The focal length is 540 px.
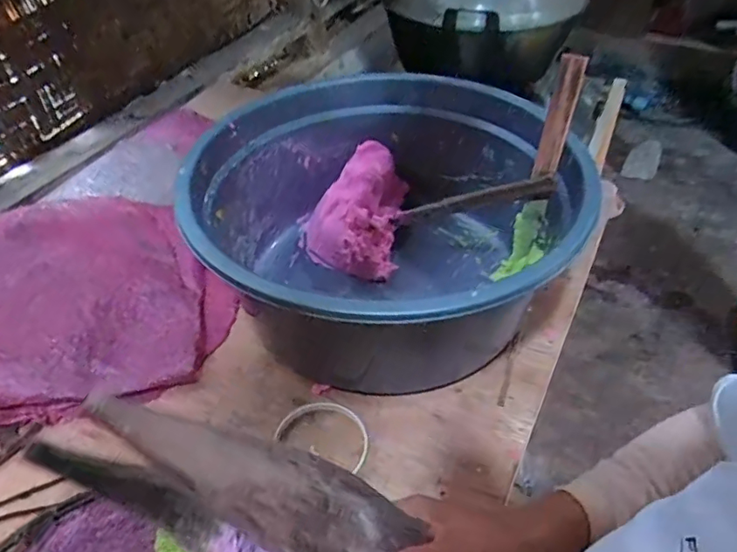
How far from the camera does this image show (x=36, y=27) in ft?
2.788

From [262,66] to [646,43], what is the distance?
1.410 metres

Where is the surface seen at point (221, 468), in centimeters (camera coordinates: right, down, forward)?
(-7.2, 9.4, 26.4)

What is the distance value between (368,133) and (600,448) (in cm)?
118.9

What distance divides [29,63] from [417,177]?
2.115 feet

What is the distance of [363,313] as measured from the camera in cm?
40.6

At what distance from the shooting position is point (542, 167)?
0.555 m

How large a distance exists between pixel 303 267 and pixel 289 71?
0.864m

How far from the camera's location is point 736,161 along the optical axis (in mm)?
2226

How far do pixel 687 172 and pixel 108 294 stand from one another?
2.301 meters

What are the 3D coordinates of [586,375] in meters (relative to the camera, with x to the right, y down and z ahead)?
(0.659, 0.300, 1.638)

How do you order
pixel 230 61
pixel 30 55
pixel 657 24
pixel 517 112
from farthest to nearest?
pixel 657 24 → pixel 230 61 → pixel 30 55 → pixel 517 112

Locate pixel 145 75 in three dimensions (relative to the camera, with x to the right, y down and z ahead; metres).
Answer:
(-0.448, -0.402, 1.088)

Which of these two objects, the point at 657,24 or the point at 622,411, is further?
the point at 657,24

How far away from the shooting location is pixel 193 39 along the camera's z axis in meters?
1.156

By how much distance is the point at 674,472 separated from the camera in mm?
362

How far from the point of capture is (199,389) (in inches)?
22.34

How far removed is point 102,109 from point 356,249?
648 mm

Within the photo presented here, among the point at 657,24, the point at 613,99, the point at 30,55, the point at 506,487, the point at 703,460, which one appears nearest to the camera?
the point at 703,460

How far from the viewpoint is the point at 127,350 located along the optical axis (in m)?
0.578

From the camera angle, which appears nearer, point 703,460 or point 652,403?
point 703,460

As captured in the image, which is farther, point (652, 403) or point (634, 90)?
point (634, 90)

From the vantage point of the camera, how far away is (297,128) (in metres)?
0.686
